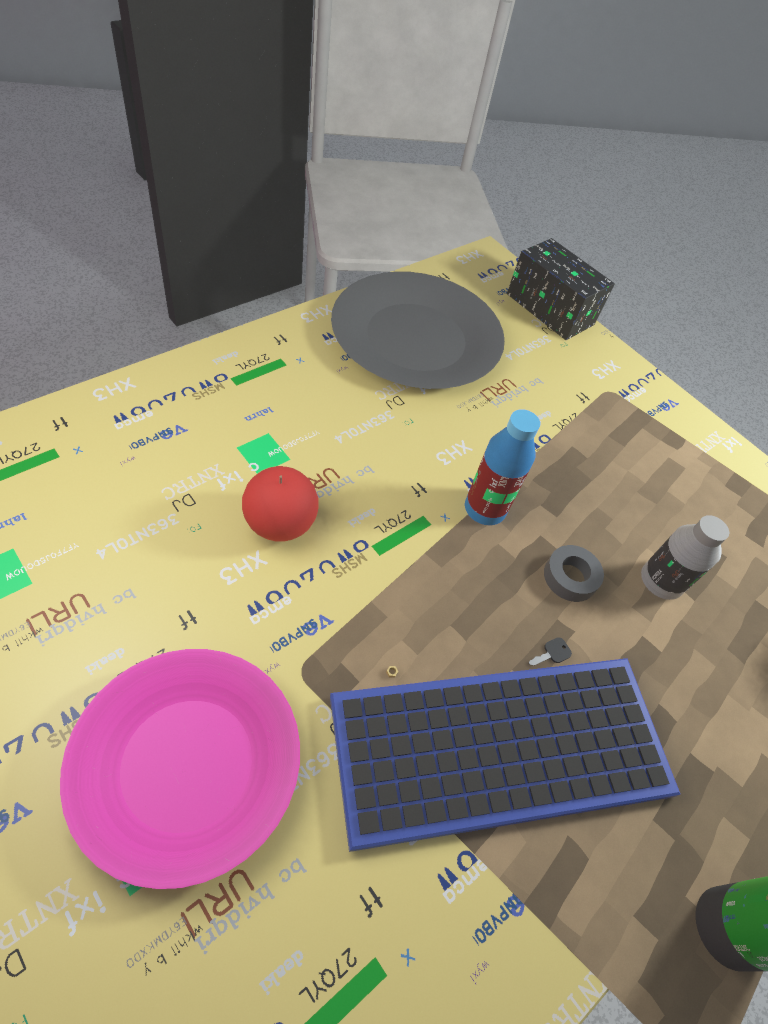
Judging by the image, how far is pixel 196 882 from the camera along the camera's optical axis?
48.8 cm

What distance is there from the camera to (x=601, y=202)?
2598mm

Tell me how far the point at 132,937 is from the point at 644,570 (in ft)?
1.940

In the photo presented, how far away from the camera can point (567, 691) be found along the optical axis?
628mm

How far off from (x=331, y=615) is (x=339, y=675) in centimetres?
6.3

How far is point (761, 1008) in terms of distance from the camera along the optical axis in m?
1.109

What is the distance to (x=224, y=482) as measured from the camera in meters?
0.729

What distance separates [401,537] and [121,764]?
1.138 ft

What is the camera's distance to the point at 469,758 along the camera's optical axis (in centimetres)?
57.6

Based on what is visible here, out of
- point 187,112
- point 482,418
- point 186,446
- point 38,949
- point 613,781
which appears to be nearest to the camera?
point 38,949

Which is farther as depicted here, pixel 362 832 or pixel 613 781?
pixel 613 781

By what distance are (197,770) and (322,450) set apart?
376mm

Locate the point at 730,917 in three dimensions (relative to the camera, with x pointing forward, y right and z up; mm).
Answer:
(501, 265, -310)

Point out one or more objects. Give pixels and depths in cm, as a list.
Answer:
- bottle [503, 469]: 66.6 cm

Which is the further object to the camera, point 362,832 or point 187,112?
point 187,112

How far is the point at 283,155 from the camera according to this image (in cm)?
167.7

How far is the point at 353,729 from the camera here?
0.576m

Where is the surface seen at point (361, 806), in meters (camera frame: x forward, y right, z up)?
(0.541, -0.019, -0.244)
